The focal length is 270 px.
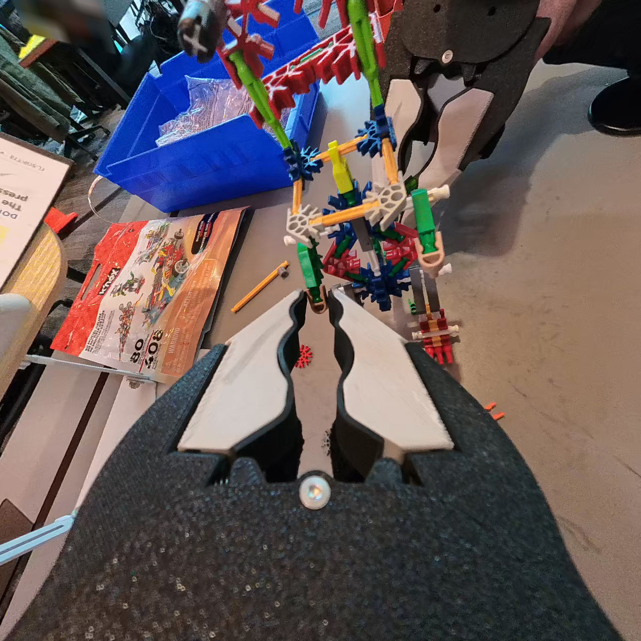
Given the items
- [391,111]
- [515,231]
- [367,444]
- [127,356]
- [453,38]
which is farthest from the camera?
[127,356]

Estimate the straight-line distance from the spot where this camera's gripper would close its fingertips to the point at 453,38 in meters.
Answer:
0.167

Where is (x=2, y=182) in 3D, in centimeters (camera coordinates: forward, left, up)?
(18.0, 21.3, 9.2)

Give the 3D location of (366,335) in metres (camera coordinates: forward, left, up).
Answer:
(0.100, -0.017, -0.005)

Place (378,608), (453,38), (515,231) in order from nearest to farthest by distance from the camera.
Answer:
(378,608), (453,38), (515,231)

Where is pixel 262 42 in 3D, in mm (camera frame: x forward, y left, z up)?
(83, 18, 86)

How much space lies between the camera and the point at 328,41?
9.5 cm

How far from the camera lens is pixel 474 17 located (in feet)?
0.489

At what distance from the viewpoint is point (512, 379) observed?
19.0 centimetres

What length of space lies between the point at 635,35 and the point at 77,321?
69.2 cm

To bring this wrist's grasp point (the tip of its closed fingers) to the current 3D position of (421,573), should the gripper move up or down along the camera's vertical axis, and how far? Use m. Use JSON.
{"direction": "down", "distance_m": 0.055}

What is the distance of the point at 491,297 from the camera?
21.4 centimetres

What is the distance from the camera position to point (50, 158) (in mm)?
192

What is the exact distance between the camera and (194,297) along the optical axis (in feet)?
1.080

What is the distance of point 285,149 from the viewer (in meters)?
0.110

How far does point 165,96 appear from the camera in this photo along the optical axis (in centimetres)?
46.3

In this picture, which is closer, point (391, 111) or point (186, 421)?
point (186, 421)

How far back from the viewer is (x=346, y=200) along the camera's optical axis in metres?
0.129

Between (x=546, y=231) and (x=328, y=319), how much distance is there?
7.60 inches

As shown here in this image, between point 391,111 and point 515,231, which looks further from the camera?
point 515,231

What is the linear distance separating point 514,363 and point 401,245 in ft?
0.412

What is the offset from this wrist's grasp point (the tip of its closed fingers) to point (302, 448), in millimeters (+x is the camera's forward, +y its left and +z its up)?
(80, 16, -126)

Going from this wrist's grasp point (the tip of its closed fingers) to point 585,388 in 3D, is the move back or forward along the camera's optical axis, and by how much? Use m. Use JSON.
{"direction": "forward", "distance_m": 0.022}

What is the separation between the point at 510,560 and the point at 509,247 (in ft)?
0.786

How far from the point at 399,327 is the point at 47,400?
531 mm

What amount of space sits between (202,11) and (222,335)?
0.279 meters

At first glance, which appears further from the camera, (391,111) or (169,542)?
(391,111)
